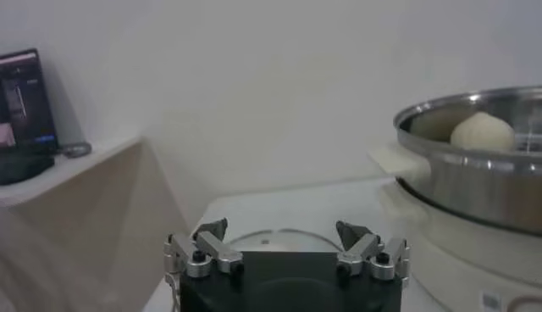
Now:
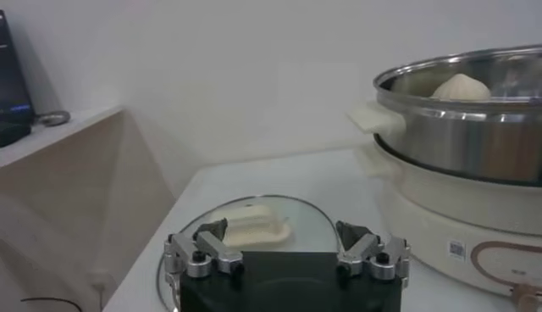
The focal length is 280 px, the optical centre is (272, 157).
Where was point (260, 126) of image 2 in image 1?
[275, 157]
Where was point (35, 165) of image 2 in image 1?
[55, 193]
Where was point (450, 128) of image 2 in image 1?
[476, 177]
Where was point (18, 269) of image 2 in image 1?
[30, 296]
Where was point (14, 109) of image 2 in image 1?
[40, 140]
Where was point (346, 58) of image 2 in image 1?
[362, 91]
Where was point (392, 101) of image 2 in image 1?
[413, 144]
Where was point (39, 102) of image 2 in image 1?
[63, 132]
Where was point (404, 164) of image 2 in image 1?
[429, 209]
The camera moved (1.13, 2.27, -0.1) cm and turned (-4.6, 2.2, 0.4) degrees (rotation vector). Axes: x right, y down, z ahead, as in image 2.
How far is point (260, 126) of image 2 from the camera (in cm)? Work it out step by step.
Same point in image 1: (275, 157)
Lens distortion: small
With the camera's turn undone = (275, 157) rotated by (4.6, -2.2, -0.4) degrees = (264, 134)
Shift in y = 134 - 126 = 8 px, too small to triangulate
Depth by eye: about 72.4 cm
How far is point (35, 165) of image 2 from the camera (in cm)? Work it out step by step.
Same point in image 1: (55, 193)
Lens distortion: small
With the camera's turn undone = (55, 193) rotated by (4.6, -2.2, -0.4) degrees = (39, 173)
Shift in y = 173 - 165 = 8 px, too small to triangulate
Depth by eye: about 85.4 cm
